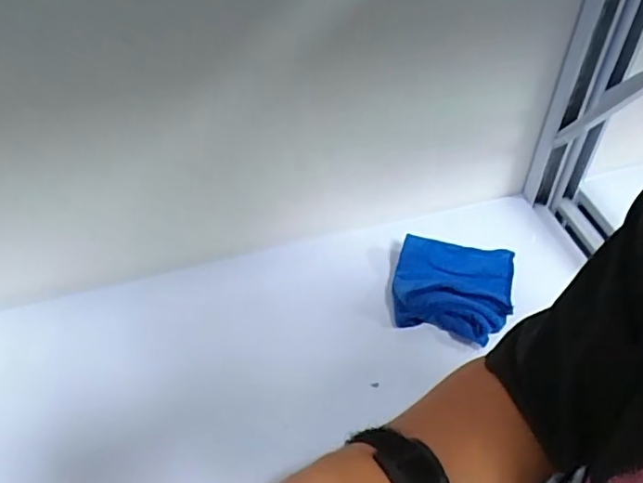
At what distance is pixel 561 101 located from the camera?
2.901 ft

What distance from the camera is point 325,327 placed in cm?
83.8

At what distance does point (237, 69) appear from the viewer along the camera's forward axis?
2.546 ft

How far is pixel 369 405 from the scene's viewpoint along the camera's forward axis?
78.8 centimetres

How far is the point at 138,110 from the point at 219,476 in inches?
20.82

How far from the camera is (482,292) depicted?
0.831 meters

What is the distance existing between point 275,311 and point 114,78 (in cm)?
39.6

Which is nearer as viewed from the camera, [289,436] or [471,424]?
[471,424]

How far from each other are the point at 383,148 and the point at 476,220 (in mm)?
221

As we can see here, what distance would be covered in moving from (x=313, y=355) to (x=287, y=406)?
0.080 metres

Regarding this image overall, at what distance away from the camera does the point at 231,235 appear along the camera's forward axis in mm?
1098

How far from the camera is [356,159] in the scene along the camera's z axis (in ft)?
3.391

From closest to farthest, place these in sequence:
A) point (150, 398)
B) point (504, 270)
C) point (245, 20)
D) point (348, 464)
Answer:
point (348, 464) < point (245, 20) < point (150, 398) < point (504, 270)

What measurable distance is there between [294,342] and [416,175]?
18.61 inches

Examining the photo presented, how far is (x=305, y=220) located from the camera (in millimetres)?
1123

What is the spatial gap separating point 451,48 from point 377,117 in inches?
6.45

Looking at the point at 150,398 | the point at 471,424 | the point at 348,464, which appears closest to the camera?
the point at 348,464

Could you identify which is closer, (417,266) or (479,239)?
(417,266)

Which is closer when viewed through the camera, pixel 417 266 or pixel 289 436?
pixel 289 436

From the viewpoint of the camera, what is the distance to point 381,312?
2.863 ft

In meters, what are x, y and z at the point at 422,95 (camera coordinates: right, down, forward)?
(0.167, -0.241, 0.928)

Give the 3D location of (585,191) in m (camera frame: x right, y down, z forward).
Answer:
(0.503, -0.094, 1.058)

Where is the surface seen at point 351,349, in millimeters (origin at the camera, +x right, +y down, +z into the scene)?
(44, 158, 824)
